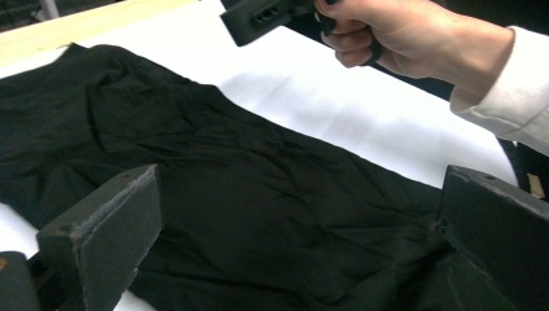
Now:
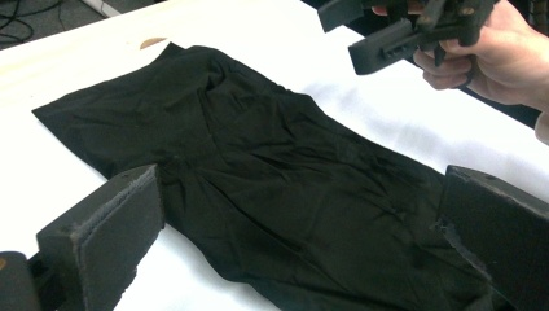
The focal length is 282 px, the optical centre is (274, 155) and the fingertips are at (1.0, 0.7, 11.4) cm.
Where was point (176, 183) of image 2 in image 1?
[35, 174]
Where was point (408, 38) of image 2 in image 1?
[276, 1]
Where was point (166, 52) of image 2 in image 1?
[67, 52]
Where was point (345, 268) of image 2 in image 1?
[228, 254]
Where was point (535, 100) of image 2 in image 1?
[440, 71]
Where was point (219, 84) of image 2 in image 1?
[119, 80]
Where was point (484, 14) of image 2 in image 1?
out of view
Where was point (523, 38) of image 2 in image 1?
[405, 1]
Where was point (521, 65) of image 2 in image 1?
[409, 30]
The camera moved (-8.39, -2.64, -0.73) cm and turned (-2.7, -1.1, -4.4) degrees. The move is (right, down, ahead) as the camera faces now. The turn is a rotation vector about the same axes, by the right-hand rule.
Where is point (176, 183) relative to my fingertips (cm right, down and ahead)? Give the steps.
Match in image 1: (35, 174)
Lens distortion: small
With the camera's turn undone = (35, 174) rotated by (2.7, 1.1, 4.4) degrees = (44, 143)
Shift in x = 44 - 176 = -132 px
Pixels from centre = 44 - 274 = -230 px
Depth = (focal length × move right - pixels from centre × move ahead) / shift = (282 × (-8.39) - (-230) × (-0.73)) / (-132) = (-2365.98 - 167.9) / (-132) = -2533.88 / (-132) = 19.2 cm
Right of the camera = (x - centre x) × depth / focal length = (176 - 274) × 19.2 / 282 = -6.7 cm
Down from the camera = (y - centre y) × depth / focal length = (183 - 155) × 19.2 / 282 = 1.9 cm
From the fingertips = (right, down, depth) - fingertips = (-6.7, 1.9, 19.2) - (1.0, 0.7, 11.4) = (-7.7, 1.2, 7.8) cm
Between the fingers? no
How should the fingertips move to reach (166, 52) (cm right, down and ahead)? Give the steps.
Match in image 1: (67, 52)
Lens distortion: small
With the camera's turn undone = (67, 52) rotated by (2.7, 1.1, 4.4) degrees = (80, 23)
Shift in x = 80 - 166 = -86 px
Pixels from centre = 80 - 274 = -194 px
Depth = (focal length × move right - pixels from centre × move ahead) / shift = (282 × (-8.39) - (-194) × (-0.73)) / (-86) = (-2365.98 - 141.62) / (-86) = -2507.6 / (-86) = 29.2 cm
Right of the camera ≈ -11.3 cm
Down from the camera ≈ -10.8 cm
From the fingertips = (right, down, depth) - fingertips = (-11.3, -10.8, 29.2) - (1.0, 0.7, 11.4) = (-12.3, -11.5, 17.8) cm
Between the fingers? no
